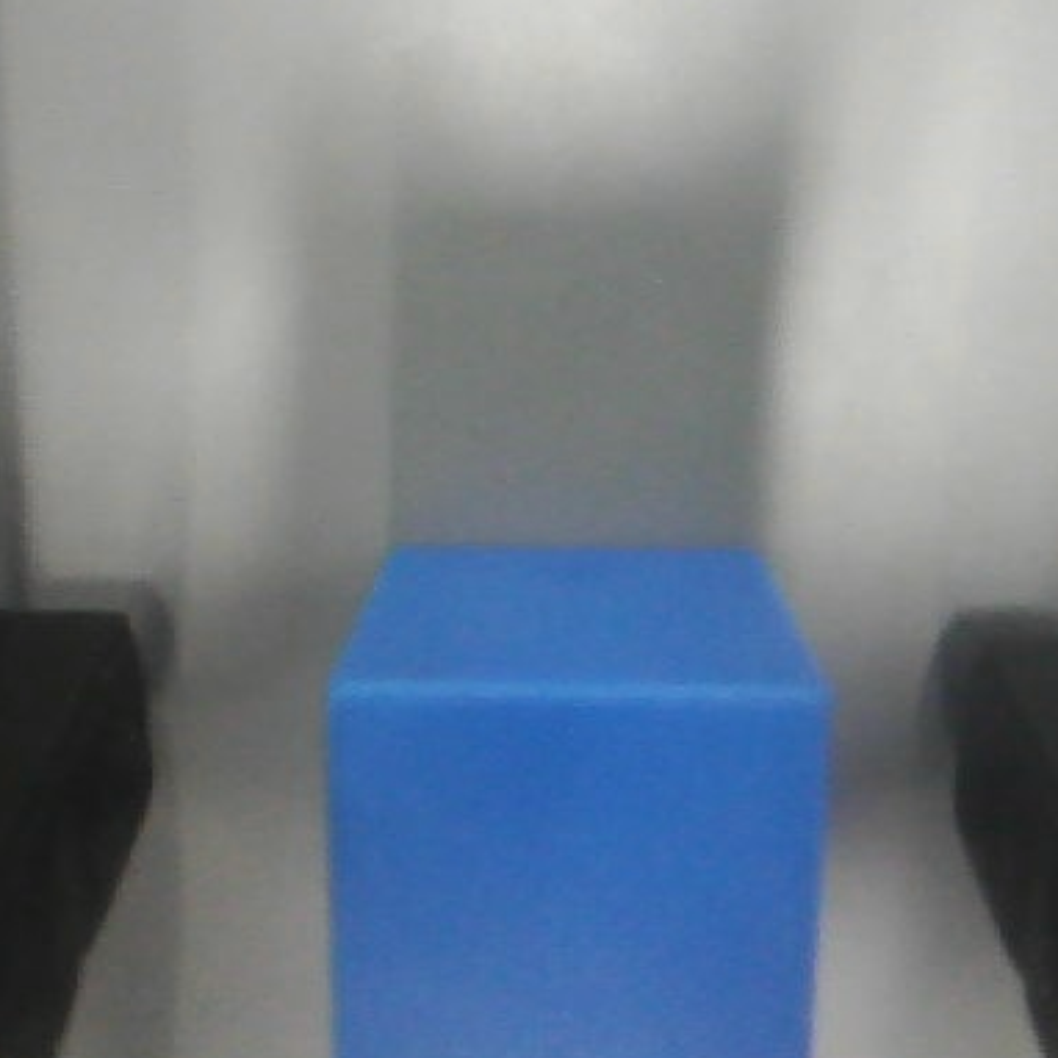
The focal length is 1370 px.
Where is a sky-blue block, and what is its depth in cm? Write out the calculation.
Pixel: (580, 735)
Edge pixels: (330, 841), (821, 841)
Apparent span = 821 - 330 = 491 px
True span ≈ 3.2 cm
Depth = focal length * true span / apparent span = 1370 * 3.2 / 491 = 8.9 cm
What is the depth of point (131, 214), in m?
0.118
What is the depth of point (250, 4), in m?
0.115
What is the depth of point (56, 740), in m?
0.099
